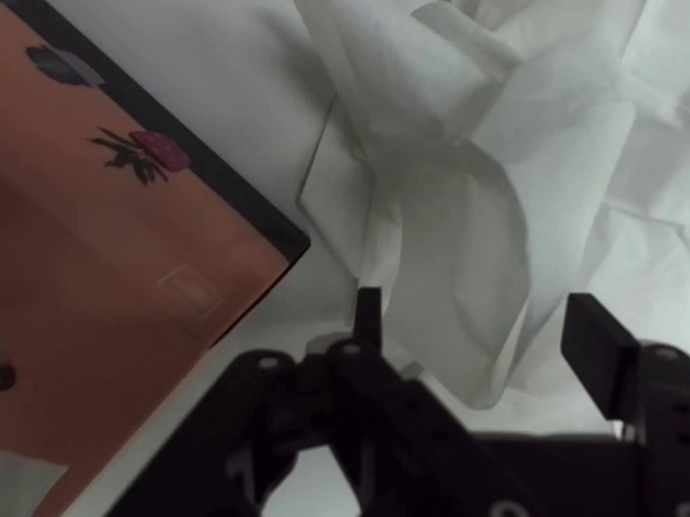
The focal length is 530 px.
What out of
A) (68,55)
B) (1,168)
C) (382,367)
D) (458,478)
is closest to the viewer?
(458,478)

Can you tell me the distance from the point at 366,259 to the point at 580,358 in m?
0.134

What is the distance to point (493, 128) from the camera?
169 mm

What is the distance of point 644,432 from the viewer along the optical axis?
86 millimetres

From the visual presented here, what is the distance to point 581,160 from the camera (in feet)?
0.554

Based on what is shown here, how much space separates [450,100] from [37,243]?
5.30 inches

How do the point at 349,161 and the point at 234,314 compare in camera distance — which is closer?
the point at 234,314

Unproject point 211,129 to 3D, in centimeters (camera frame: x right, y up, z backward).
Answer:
(-6.6, 6.5, -27.0)

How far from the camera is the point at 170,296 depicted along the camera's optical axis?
0.557ft

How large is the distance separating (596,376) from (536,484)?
67 mm

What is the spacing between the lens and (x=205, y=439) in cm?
9.3

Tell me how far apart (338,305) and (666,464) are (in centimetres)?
21.6

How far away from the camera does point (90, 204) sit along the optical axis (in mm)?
176

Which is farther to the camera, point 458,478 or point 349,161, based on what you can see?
point 349,161

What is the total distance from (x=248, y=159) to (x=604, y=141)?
0.169 metres

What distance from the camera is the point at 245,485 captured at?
9.4cm

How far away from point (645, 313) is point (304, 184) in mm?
167

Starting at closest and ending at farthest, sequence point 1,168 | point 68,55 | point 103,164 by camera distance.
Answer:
point 1,168 → point 103,164 → point 68,55

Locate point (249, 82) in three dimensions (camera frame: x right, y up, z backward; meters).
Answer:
(-0.046, 0.085, -0.258)

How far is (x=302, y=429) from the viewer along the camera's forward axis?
0.117 metres

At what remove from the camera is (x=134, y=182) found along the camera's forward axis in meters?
0.202

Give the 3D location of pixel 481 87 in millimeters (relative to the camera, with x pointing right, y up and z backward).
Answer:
(46, 57, -174)

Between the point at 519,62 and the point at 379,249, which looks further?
the point at 379,249
